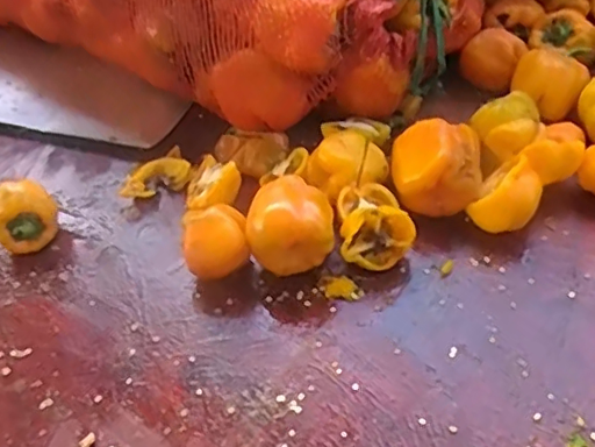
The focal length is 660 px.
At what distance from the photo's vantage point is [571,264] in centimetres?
52.0

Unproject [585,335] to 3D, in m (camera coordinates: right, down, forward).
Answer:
(0.206, 0.081, 0.475)

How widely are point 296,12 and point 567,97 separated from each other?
0.864 feet

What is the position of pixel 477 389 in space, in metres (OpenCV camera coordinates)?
(0.123, 0.114, 0.453)

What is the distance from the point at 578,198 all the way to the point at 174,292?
354mm

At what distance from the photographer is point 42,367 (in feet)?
1.628

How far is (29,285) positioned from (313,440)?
27.9 cm

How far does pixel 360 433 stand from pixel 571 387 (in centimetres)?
14.6

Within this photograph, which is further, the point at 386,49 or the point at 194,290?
the point at 386,49

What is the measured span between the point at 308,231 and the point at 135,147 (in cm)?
25.9

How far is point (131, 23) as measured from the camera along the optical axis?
2.155 feet

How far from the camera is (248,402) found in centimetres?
46.2

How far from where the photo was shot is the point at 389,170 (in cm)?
57.2

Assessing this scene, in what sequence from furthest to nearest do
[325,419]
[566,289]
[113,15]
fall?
[113,15] → [566,289] → [325,419]

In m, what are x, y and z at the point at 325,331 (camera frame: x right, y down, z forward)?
(0.022, 0.081, 0.499)

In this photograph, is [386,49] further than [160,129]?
No

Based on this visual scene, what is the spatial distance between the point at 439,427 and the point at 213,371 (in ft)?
0.541

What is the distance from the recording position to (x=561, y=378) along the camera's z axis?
0.452 metres

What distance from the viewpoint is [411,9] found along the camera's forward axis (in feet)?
1.969

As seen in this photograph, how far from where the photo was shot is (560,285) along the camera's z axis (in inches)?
20.01

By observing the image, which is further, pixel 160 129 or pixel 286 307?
pixel 160 129

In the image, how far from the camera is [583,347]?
46.9 cm

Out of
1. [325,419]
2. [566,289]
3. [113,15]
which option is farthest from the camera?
[113,15]
